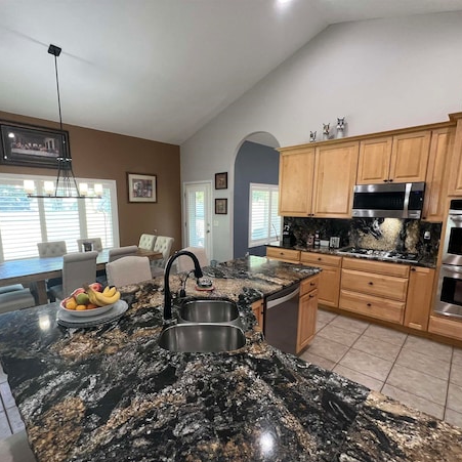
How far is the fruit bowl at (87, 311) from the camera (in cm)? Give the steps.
Opposite edges: (59, 304), (111, 308)
Physical span ≈ 28.8 cm
Span in the image = √((111 - 59)² + (308 - 304)²) = 52 px
Focal length ≈ 270 px
Depth = focal length × physical span / span in the image = 270 × 28.8 / 52 = 149.5 cm
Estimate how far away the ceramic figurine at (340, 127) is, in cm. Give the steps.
Opposite edges: (341, 117), (341, 137)
Physical span ≈ 28.6 cm
Span in the image = 137 - 117 = 20 px
Depth = focal length × physical span / span in the image = 270 × 28.6 / 20 = 386.1 cm
